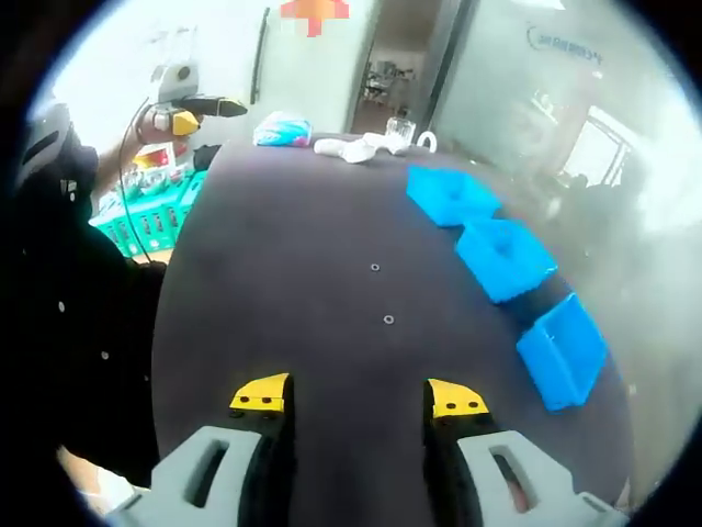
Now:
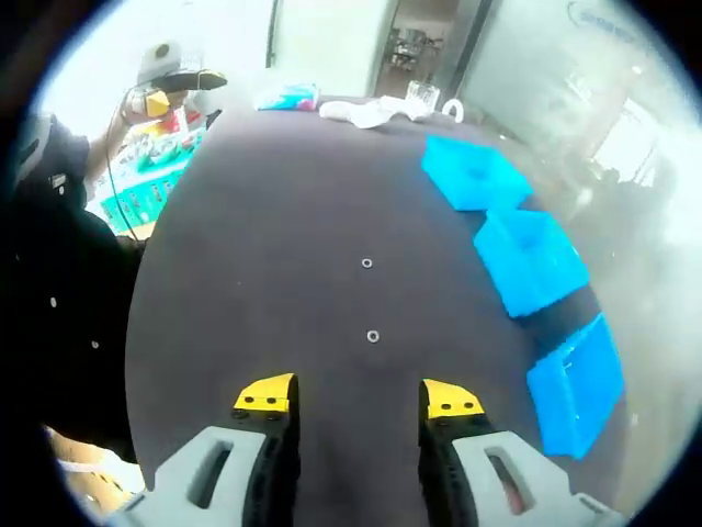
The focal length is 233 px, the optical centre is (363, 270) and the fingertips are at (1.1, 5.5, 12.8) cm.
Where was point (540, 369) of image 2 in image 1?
[527, 340]
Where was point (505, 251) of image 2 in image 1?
[482, 253]
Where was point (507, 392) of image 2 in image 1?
[503, 372]
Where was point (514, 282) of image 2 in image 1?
[493, 276]
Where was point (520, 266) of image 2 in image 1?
[497, 263]
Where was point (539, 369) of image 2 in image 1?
[526, 340]
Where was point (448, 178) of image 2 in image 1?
[429, 200]
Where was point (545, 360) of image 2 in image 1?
[530, 332]
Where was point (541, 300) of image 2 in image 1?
[518, 287]
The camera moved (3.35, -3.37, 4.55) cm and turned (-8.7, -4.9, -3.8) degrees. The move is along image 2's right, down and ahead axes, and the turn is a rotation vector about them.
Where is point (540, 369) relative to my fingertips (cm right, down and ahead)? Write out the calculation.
In image 1: (527, 340)
Lens distortion: too large to triangulate
Depth by eye ≈ 16.8 cm
Right of the camera ≈ 17.7 cm
Down from the camera ≈ 9.9 cm
Offset = (right, down, depth) − fingertips = (17.7, 9.9, 16.8) − (1.1, 5.5, 12.8) = (16.6, 4.4, 4.0) cm
Between the fingers? no
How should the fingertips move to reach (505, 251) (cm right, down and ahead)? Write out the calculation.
In image 1: (482, 253)
Lens distortion: noticeable, but triangulation still works here
Corrected for the turn = (482, 253) rotated by (8.7, 4.9, 3.8) degrees = (513, 224)
Disparity in y = 224 − 251 = -27 px
Pixels from centre = 224 − 270 = -46 px
Depth = (focal length × move down − pixels from centre × move ahead) ÷ disparity = (233 × (-3.37) − (-46) × 4.55) ÷ (-27) = (-785.21 − (-209.3)) ÷ (-27) = -575.91 ÷ (-27) = 21.3 cm
Right of the camera ≈ 14.9 cm
Down from the camera ≈ -2.0 cm
Offset = (right, down, depth) − fingertips = (14.9, -2.0, 21.3) − (1.1, 5.5, 12.8) = (13.8, -7.5, 8.5) cm
Between the fingers? no
